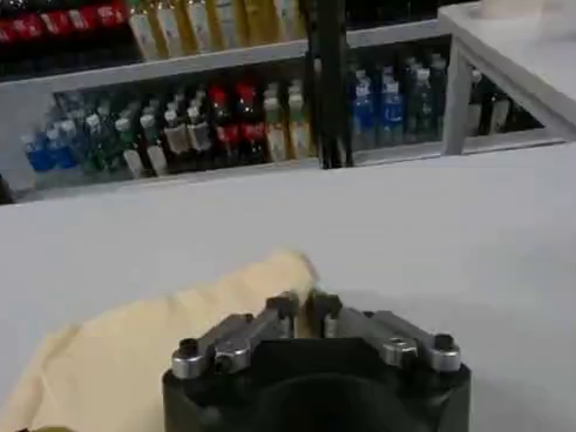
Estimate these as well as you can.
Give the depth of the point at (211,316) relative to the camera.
22.9 cm
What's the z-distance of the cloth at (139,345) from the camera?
21.8 cm
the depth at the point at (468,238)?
25.7 cm
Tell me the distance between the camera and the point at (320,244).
26.8 cm
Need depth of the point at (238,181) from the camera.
34.2 cm
